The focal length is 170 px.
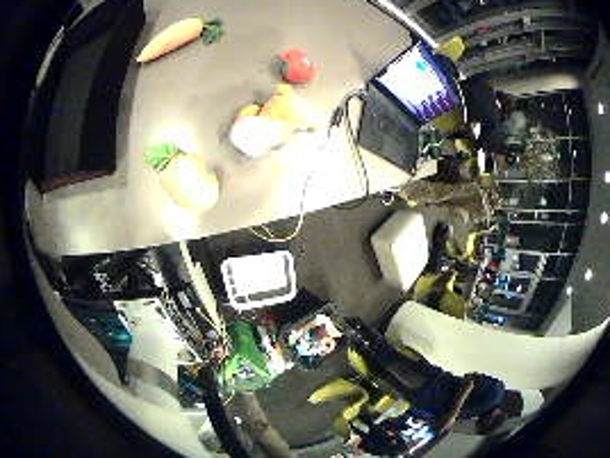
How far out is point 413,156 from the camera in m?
0.57

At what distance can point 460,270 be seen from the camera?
7.858 feet

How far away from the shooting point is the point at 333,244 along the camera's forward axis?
1335 millimetres

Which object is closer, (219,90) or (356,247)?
(219,90)

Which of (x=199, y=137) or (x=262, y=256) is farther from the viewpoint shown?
(x=262, y=256)

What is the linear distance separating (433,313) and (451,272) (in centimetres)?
75.6

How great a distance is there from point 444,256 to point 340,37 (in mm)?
2731

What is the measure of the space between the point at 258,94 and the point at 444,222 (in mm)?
3181

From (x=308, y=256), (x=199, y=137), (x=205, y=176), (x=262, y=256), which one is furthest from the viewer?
(x=308, y=256)

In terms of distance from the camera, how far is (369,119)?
1.438 feet

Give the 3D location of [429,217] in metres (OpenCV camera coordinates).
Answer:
(1.689, -0.066, 2.003)

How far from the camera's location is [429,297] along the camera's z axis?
2164 mm

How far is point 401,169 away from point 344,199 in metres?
0.31

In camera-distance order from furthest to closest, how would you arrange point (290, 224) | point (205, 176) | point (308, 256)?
point (308, 256), point (290, 224), point (205, 176)

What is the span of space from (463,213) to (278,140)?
1.56m

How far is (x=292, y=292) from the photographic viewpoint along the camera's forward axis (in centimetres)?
102.3

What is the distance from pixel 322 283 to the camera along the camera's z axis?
4.477 ft

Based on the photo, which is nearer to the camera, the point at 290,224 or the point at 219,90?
the point at 219,90

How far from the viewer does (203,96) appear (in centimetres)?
26.1

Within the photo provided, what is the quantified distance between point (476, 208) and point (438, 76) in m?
1.15

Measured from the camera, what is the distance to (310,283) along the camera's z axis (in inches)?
51.73

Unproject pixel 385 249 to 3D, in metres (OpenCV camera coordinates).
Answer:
(0.638, 0.190, 1.310)

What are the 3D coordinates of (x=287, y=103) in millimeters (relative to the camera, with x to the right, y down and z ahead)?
(-41, -235, 271)
